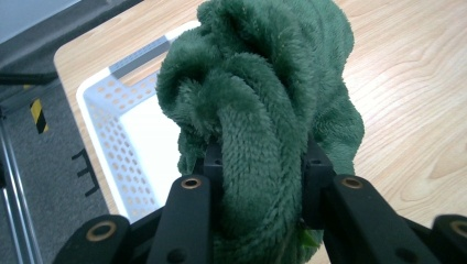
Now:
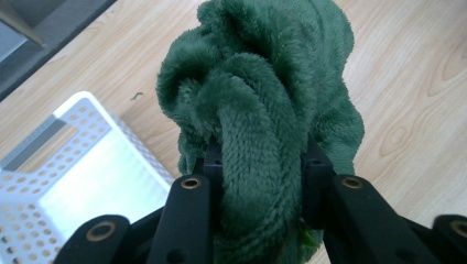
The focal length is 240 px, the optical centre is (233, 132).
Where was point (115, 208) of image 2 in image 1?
hidden
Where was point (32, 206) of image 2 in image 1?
[116, 119]
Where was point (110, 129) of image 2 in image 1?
hidden
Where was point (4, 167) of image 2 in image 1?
[113, 72]
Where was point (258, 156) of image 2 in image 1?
moved
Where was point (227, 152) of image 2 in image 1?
on the gripper
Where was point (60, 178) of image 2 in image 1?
[142, 102]
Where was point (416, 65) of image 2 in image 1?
out of view
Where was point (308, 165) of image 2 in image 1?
on the gripper
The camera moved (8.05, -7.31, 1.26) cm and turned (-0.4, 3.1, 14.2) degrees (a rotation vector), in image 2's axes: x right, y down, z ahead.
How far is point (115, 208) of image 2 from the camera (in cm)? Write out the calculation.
Same point in image 1: hidden, so can't triangulate
Estimated depth: about 30.3 cm
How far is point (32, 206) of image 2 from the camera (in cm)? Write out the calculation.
Same point in image 1: (116, 119)
Lens distortion: small
Corrected for the turn = (116, 119) rotated by (0.4, -3.1, -14.2) degrees = (100, 149)
Disparity in x = 100 - 32 = 68 px
Pixels from centre = 100 - 233 = -133 px
Depth = (focal length * move right - pixels from centre * move ahead) / disparity = (240 * 8.05 - (-133) * 1.26) / 68 = (1932 - (-167.58)) / 68 = 2099.58 / 68 = 30.9 cm
